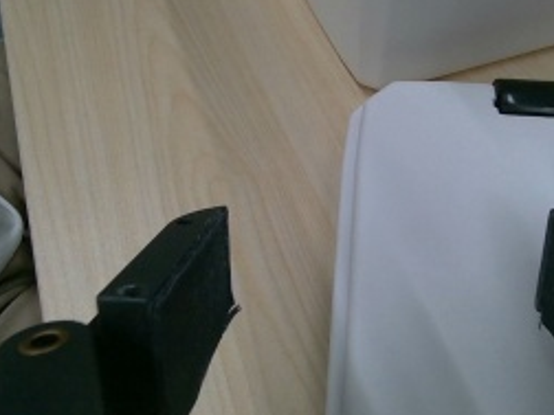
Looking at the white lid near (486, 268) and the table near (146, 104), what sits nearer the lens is the white lid.
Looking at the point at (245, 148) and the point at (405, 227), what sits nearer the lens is the point at (405, 227).
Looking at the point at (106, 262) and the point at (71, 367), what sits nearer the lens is the point at (71, 367).
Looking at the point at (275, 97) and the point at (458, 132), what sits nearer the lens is the point at (458, 132).
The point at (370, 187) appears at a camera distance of 16.0 centimetres.
